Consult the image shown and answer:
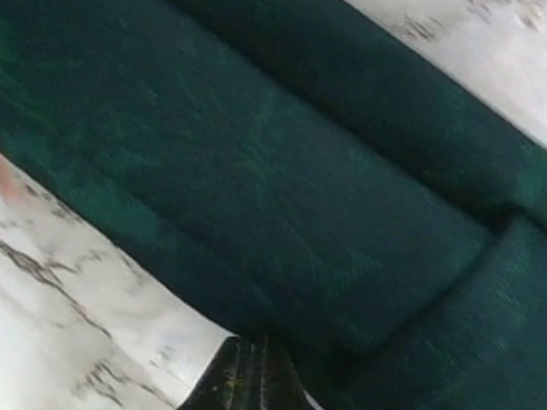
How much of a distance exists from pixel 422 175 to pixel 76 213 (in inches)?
2.63

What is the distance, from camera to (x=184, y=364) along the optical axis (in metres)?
0.158

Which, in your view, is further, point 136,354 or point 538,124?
point 136,354

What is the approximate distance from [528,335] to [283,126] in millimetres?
54

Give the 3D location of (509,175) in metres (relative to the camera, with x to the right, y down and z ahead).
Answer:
(0.037, -0.005, 0.120)

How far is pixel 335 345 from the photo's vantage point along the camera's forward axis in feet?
0.441

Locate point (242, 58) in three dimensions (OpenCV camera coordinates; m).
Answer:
(-0.005, -0.023, 0.125)

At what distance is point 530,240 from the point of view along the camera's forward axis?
120mm

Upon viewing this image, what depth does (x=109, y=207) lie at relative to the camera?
14.1 cm

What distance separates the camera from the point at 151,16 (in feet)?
0.409

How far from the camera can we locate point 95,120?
130mm

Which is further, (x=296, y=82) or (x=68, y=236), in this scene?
(x=68, y=236)

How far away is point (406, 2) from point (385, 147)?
0.023 metres

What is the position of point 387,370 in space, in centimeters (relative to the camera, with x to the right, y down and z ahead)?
(2.0, 2.9, 13.1)

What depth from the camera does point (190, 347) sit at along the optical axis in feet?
0.511

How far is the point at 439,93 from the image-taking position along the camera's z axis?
0.120m

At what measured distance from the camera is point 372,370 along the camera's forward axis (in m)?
0.133

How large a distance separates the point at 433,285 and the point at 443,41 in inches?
1.54

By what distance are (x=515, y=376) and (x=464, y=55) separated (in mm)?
54
